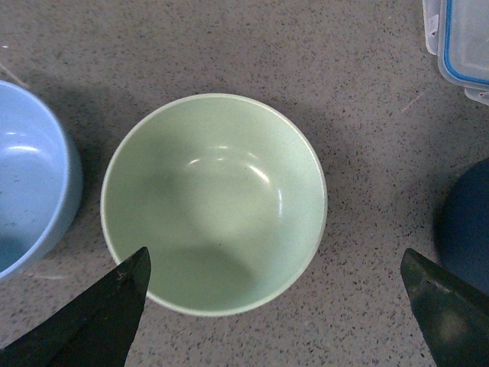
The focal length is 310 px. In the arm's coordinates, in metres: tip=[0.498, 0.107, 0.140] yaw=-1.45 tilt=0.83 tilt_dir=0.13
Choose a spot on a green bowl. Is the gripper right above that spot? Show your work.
Green bowl: at (215, 183)
Going straight down, the gripper lands at: (256, 270)
Offset right in the image ~ -0.033 m
Offset up in the image ~ 0.063 m
Image right, in the arm's axes = (cos(yaw), sin(yaw)) = (cos(-1.45), sin(-1.45)) = (0.121, -0.993)
Image up, in the arm's axes = (-sin(yaw), cos(yaw)) = (0.993, 0.121)
Move = offset right * image right + offset up * image up = -0.033 * (0.121, -0.993) + 0.063 * (0.993, 0.121) = (0.059, 0.040) m
Goal = tip + move = (0.498, 0.107) + (0.059, 0.040) = (0.557, 0.147) m
Distance to move = sqrt(0.059**2 + 0.040**2) = 0.071 m
Lined up (within 0.02 m)? 0.071 >= 0.02, so no
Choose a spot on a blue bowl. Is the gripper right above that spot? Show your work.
Blue bowl: at (41, 181)
Going straight down, the gripper lands at: (256, 270)
Offset right in the image ~ -0.166 m
Offset up in the image ~ 0.062 m
Image right, in the arm's axes = (cos(yaw), sin(yaw)) = (cos(-1.45), sin(-1.45)) = (0.121, -0.993)
Image up, in the arm's axes = (-sin(yaw), cos(yaw)) = (0.993, 0.121)
Move = offset right * image right + offset up * image up = -0.166 * (0.121, -0.993) + 0.062 * (0.993, 0.121) = (0.041, 0.172) m
Goal = tip + move = (0.498, 0.107) + (0.041, 0.172) = (0.539, 0.279) m
Distance to move = sqrt(0.041**2 + 0.172**2) = 0.177 m
Lined up (within 0.02 m)? 0.177 >= 0.02, so no
